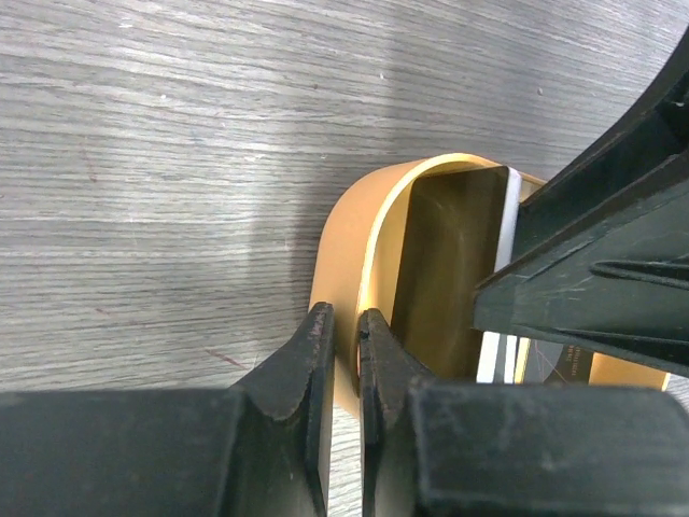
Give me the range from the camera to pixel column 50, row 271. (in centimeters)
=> 13.5
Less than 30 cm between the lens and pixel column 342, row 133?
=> Yes.
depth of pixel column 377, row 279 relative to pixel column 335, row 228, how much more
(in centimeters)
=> 2.5
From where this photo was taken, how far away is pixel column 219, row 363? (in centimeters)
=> 16.1
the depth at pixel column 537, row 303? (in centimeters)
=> 12.7
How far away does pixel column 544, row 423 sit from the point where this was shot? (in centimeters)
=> 3.2
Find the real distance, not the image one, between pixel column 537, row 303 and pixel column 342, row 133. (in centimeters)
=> 9.5
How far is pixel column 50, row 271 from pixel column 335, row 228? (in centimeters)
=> 8.5
